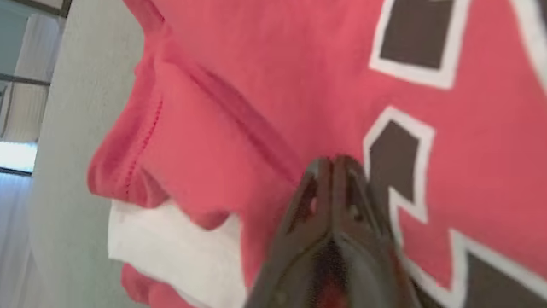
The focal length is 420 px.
- checking depth order, the spot at pixel 168,236 or the spot at pixel 290,293 nearer the camera?
- the spot at pixel 290,293
- In terms of distance to the camera, which is greater: the spot at pixel 228,165 or the spot at pixel 114,245?
- the spot at pixel 114,245
- Now find how far the spot at pixel 290,293 is from the spot at pixel 228,165.
- 0.053m
- Where along the depth axis is the spot at pixel 78,154, counting from the camera?
- 0.327m
- How far from the spot at pixel 168,236 is the spot at pixel 201,252?
- 0.017m
- What distance separates the spot at pixel 104,111 from the camera?
- 0.285m
- The spot at pixel 114,245 from the spot at pixel 104,111, distance?
- 0.147m
- I need to know if the spot at pixel 201,252 is closer than 0.05m to the camera. (Y/N)
- N
